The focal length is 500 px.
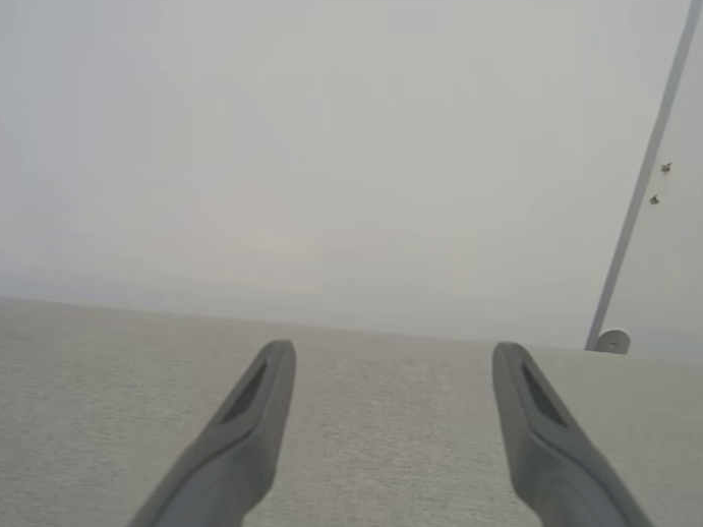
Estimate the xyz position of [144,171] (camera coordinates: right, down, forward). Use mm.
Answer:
(-226, -100, 582)

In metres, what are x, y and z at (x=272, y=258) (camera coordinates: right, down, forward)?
(-0.092, -0.005, 0.606)

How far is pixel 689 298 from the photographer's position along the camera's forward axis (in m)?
0.61

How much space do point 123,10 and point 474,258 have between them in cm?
43.3

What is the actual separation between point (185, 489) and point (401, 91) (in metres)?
0.49

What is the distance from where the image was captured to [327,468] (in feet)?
0.91

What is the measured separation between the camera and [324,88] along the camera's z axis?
0.52 meters

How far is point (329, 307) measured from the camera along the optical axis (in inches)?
24.56

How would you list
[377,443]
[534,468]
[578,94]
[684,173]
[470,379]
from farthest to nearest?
[684,173] → [578,94] → [470,379] → [377,443] → [534,468]

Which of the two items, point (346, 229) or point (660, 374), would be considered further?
point (346, 229)

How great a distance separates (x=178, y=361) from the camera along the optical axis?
37.6 cm

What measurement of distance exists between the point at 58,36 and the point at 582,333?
65.2cm

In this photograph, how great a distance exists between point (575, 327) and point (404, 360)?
0.987 ft

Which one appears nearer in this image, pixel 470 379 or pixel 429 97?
pixel 470 379

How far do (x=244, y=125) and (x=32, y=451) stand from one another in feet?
1.20

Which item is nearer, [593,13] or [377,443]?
[377,443]

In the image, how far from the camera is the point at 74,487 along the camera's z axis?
0.27 m

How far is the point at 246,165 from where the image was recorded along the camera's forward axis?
56.3cm

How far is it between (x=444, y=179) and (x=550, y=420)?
0.47m

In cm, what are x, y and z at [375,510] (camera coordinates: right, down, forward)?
(1.3, 13.0, 25.3)

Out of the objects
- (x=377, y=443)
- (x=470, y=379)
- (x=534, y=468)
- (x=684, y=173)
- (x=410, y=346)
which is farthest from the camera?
(x=684, y=173)

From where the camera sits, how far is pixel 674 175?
55.9 cm

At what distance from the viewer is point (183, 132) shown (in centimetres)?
55.8
